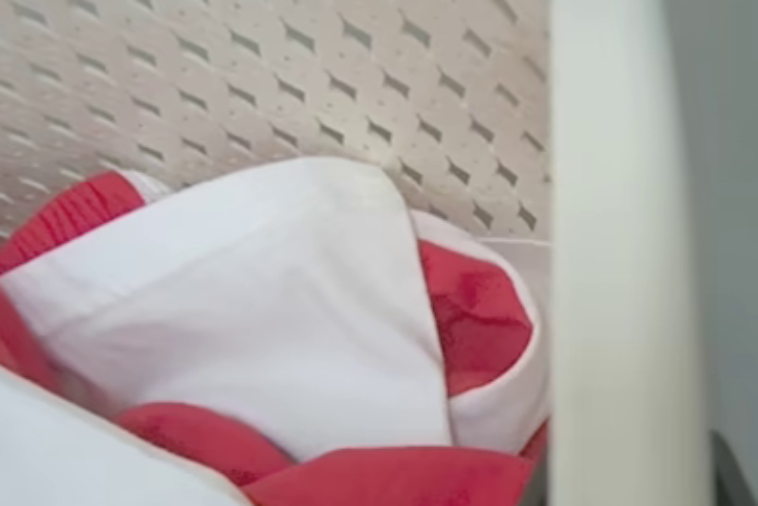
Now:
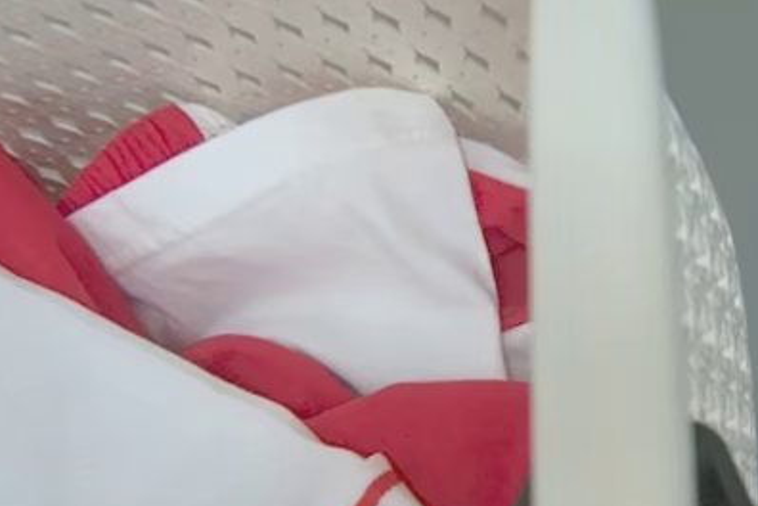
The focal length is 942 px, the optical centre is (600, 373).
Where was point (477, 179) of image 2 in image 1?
[426, 247]
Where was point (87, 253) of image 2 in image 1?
[12, 317]
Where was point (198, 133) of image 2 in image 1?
[138, 197]
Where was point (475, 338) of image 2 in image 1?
[422, 404]
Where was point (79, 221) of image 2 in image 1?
[6, 284]
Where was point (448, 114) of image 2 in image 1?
[398, 185]
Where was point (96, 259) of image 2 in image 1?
[22, 323]
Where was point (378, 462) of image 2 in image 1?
out of view
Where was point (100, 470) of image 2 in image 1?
out of view
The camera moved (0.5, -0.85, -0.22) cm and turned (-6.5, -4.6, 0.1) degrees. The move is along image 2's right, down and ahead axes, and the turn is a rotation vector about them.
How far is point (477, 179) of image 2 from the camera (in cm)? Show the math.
In image 1: (426, 247)
Lens distortion: small
Corrected for the turn = (426, 247) rotated by (6.5, 4.6, -0.1) degrees = (500, 138)
Parallax in y = 138 − 179 = -41 px
Pixels from centre = 138 − 373 = -235 px
Depth = (focal length × move down − pixels from centre × move ahead) ÷ parallax = (942 × (-0.85) − (-235) × (-0.22)) ÷ (-41) = (-800.7 − 51.7) ÷ (-41) = -852.4 ÷ (-41) = 20.8 cm
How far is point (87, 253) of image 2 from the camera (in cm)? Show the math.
In image 1: (12, 317)
Lens distortion: too large to triangulate
Depth by eye ≈ 20.7 cm
